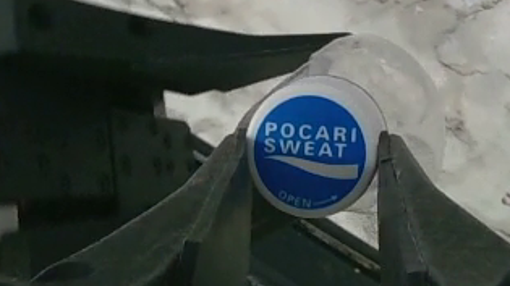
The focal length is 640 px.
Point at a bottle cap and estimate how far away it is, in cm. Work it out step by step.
Location: (314, 131)
Endpoints: (299, 215), (326, 77)
Span in pixels = √((326 - 299)² + (215 - 77)²) = 141 px
Real span ≈ 2.9 cm
Distance from the camera = focal length · real span / span in pixels = 640 · 2.9 / 141 = 13.2 cm
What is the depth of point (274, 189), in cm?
13.2
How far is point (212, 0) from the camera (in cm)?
50.0
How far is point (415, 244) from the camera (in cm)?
8.3
